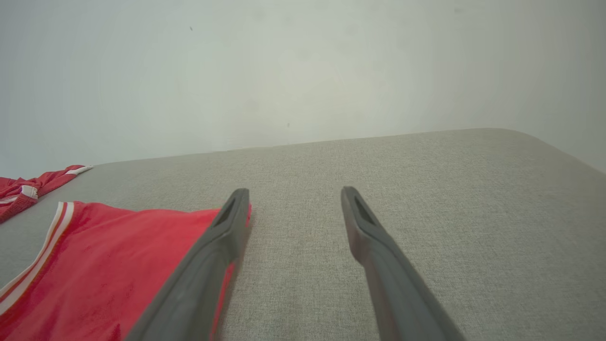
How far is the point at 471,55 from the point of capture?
48.8cm

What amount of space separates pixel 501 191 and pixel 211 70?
0.614 m

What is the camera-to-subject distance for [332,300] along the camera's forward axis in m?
0.180

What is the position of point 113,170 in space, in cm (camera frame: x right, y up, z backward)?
(-40.2, 3.7, -47.9)

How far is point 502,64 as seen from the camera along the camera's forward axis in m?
0.489

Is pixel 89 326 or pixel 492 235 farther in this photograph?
pixel 492 235

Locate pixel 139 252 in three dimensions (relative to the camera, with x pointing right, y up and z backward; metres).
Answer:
(-0.144, -0.056, -0.200)

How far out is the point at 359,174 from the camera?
0.317m

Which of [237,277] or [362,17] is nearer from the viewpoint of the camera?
[237,277]

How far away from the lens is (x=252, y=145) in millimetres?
647

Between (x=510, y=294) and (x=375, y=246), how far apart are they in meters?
0.163

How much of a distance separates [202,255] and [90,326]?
0.588 ft

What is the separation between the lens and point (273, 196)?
0.297 meters

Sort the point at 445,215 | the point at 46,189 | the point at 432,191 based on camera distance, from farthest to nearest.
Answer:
the point at 46,189, the point at 432,191, the point at 445,215

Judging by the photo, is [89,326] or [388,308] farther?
[89,326]

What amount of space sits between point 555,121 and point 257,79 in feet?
2.379

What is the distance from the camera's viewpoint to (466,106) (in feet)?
1.771

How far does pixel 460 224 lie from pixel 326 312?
0.504 feet

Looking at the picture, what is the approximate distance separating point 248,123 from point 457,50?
510mm

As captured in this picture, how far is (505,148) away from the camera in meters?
0.340

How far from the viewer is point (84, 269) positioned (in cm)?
19.2

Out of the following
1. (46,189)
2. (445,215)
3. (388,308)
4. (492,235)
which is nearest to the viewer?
(388,308)

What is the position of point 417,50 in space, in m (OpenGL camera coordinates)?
(0.246, 0.299, -0.496)
